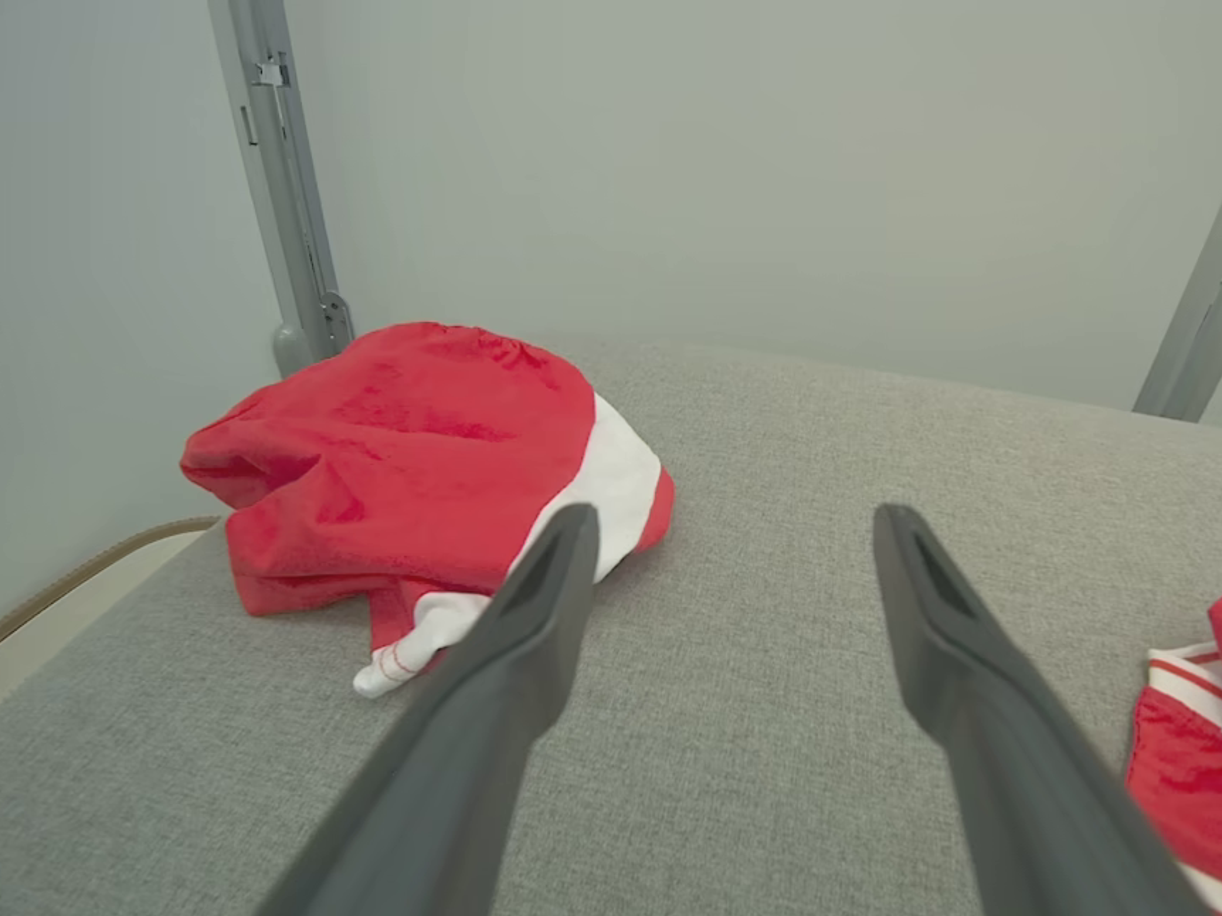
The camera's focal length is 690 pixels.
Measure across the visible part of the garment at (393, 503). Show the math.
Physical span ~ 17.9 cm
Endpoints: (237, 585), (598, 396)
Span in pixels = sqrt((598 - 237)**2 + (585 - 396)**2) = 407 px
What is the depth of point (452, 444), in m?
0.285
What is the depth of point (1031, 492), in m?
0.342
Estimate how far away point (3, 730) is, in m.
0.223
